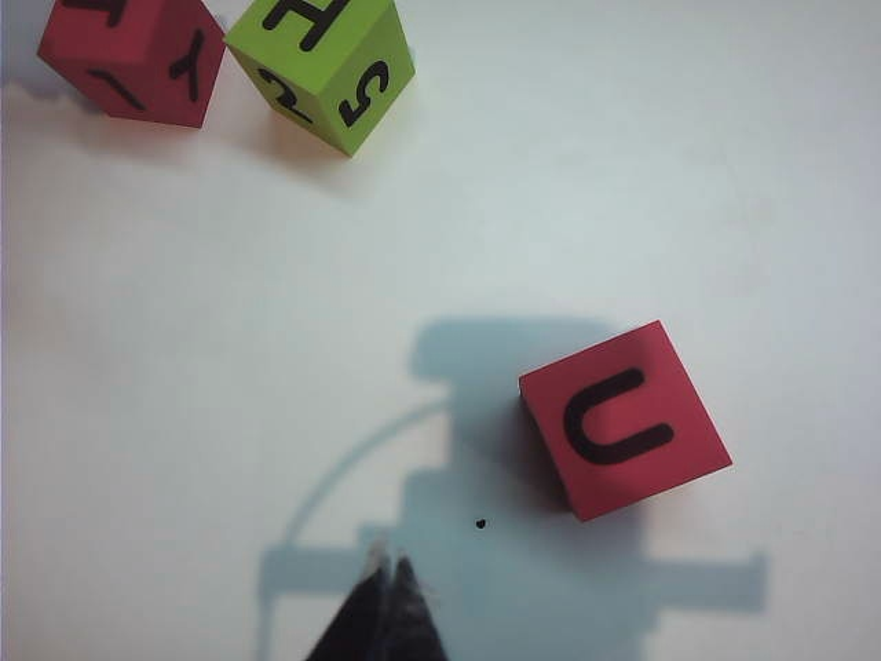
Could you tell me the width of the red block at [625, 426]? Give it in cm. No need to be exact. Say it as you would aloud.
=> five centimetres
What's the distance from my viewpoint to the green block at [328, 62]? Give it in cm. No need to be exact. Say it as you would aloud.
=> twenty-four centimetres
